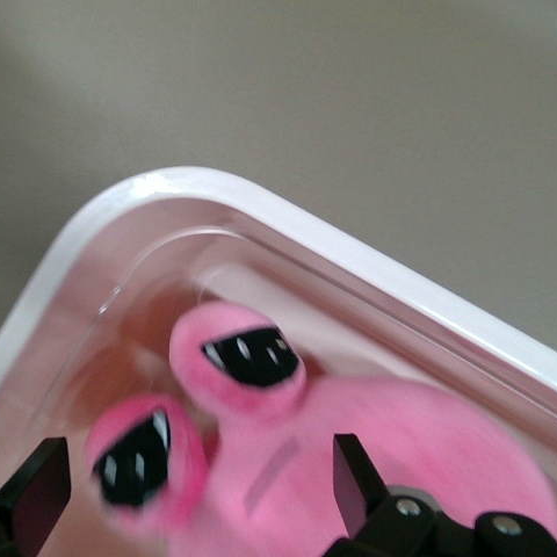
Question: What sign is the box at 173,238's horizontal offset from centre if rightward counts as positive, negative or positive?
Answer: negative

Question: Suppose the box at 173,238 gets bumped leftward in the photo. Does that move it toward the centre?
Answer: no

